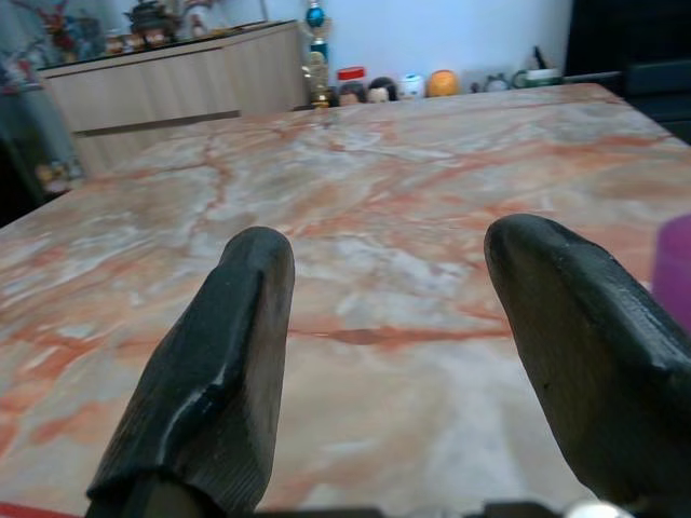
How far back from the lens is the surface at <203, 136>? 93.0 centimeters
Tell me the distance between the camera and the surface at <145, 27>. 116.9 centimeters
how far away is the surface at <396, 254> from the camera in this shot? 39.6 centimeters
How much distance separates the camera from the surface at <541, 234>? 8.3 centimeters
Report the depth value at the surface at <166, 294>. 39.7 centimeters
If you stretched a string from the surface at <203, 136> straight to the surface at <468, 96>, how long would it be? 56.4 centimeters
